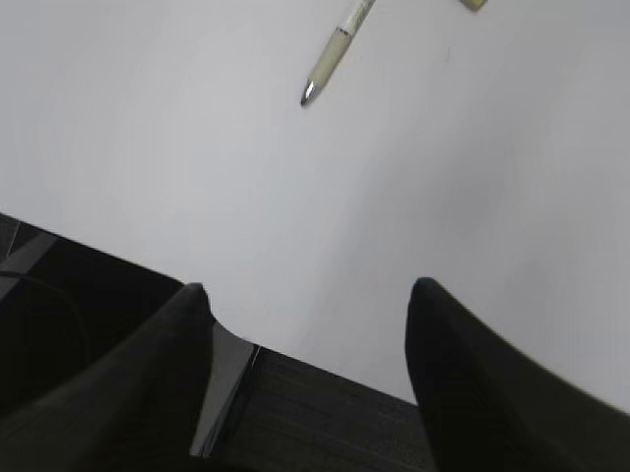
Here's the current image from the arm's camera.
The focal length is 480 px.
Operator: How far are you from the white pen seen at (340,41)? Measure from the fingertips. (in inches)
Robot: It's 9.0 inches.
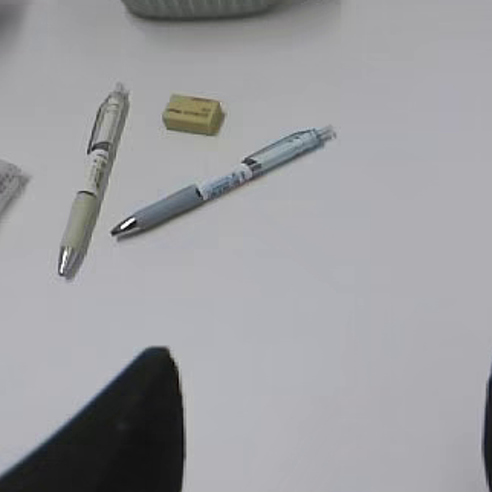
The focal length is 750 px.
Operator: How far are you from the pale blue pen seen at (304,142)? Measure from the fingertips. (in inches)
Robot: It's 13.3 inches.
